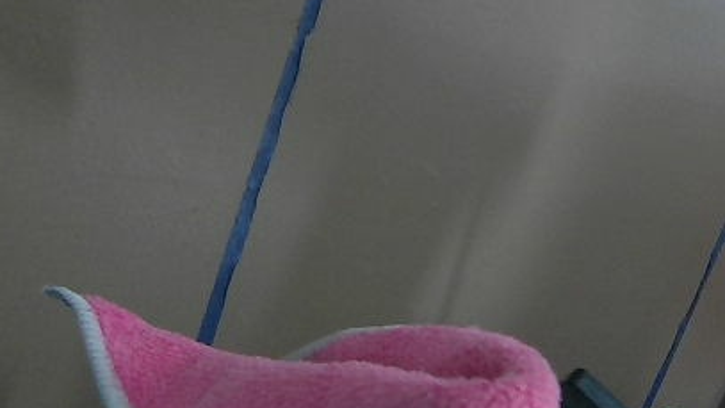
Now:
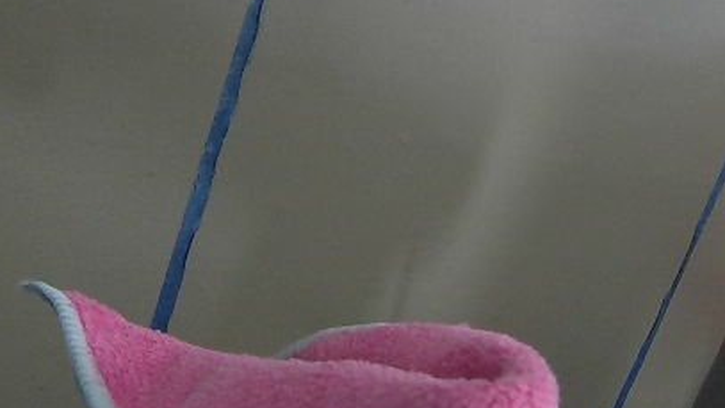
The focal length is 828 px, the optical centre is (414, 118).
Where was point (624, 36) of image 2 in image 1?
[641, 72]
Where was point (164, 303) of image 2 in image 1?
[207, 333]
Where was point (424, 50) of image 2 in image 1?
[453, 89]
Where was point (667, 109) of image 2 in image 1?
[682, 141]
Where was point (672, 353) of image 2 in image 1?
[688, 378]
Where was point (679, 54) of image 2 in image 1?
[694, 88]
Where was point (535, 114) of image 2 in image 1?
[557, 148]
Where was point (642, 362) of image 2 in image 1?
[659, 387]
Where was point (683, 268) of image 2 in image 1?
[698, 294]
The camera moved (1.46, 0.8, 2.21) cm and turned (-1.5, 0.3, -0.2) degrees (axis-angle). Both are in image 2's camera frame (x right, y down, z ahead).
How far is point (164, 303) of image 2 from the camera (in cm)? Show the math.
In image 1: (207, 333)
Lens distortion: small
Corrected for the turn = (207, 333) rotated by (1.5, -0.3, 0.2) degrees = (203, 310)
Shift in x = 203 − 164 = 39 px
Pixels from centre = 203 − 414 = -211 px
Depth = (focal length × move right − pixels from centre × move ahead) ÷ shift = (828 × 1.46 − (-211) × 2.21) ÷ 39 = (1208.88 − (-466.31)) ÷ 39 = 1675.19 ÷ 39 = 43.0 cm
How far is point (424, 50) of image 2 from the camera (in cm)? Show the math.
In image 1: (453, 89)
Lens distortion: small
Corrected for the turn = (453, 89) rotated by (1.5, -0.3, 0.2) degrees = (449, 67)
Shift in x = 449 − 424 = 25 px
Pixels from centre = 449 − 414 = 35 px
Depth = (focal length × move right − pixels from centre × move ahead) ÷ shift = (828 × 1.46 − 35 × 2.21) ÷ 25 = (1208.88 − 77.35) ÷ 25 = 1131.53 ÷ 25 = 45.3 cm
